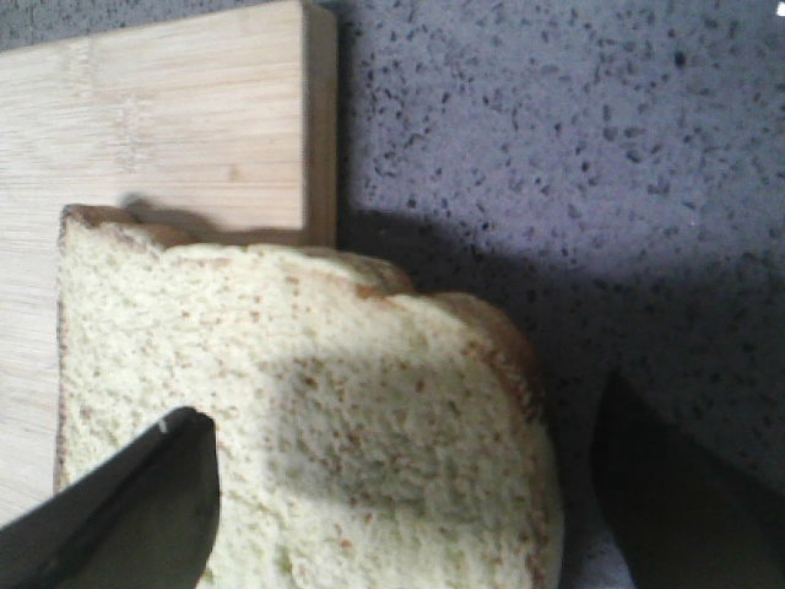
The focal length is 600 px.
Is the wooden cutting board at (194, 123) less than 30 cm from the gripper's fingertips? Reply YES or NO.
YES.

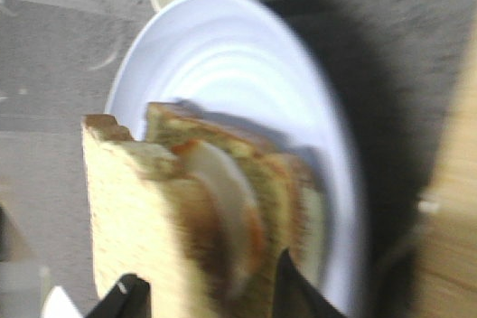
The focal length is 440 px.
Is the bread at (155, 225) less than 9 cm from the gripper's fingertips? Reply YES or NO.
YES.

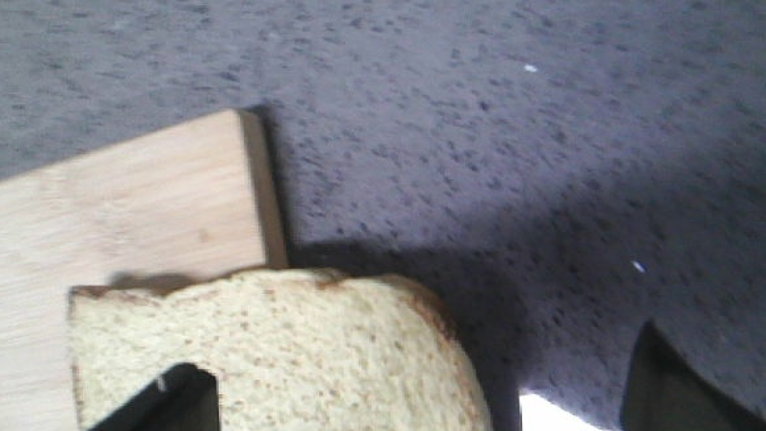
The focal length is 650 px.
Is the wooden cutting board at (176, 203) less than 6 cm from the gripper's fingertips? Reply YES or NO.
NO.

